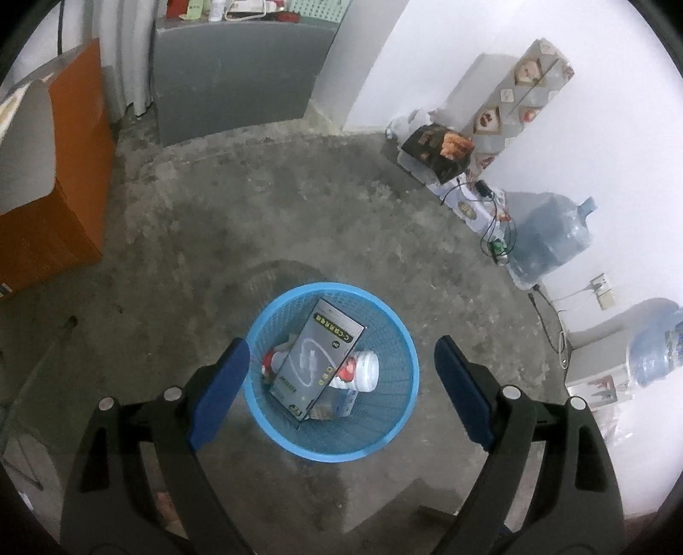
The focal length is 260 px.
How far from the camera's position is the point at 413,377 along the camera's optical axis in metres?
0.360

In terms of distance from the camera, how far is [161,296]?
473 millimetres

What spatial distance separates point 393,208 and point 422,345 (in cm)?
45.2

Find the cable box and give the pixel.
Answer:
(316, 355)

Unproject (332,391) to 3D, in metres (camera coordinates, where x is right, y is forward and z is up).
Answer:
(-0.018, 0.428, -0.210)

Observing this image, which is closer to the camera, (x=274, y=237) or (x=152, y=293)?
(x=152, y=293)

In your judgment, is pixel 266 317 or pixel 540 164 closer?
pixel 266 317

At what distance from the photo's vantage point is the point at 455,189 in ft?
2.973

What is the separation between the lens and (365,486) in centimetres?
43.5

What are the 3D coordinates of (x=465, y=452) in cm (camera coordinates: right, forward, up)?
(34.2, 54.2, -50.3)

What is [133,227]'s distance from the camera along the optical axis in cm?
50.4

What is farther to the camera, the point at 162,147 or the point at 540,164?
the point at 540,164

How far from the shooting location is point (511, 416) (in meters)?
0.060

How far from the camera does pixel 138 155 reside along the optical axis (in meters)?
0.588

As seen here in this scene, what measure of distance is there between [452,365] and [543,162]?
1191mm

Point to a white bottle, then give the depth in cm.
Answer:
[362, 372], 36.6 cm

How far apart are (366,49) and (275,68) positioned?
330 millimetres

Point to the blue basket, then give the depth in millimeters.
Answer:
(383, 440), 305 millimeters

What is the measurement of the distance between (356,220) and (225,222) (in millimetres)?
372

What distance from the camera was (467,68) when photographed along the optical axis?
2.848 ft
